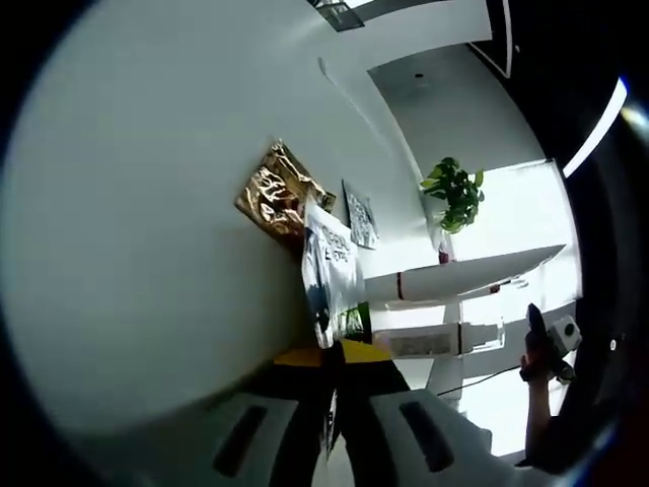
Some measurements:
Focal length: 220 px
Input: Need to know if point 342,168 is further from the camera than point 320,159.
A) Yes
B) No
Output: A
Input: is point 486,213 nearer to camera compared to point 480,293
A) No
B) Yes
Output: A
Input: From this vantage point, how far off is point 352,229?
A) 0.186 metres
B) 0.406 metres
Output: A
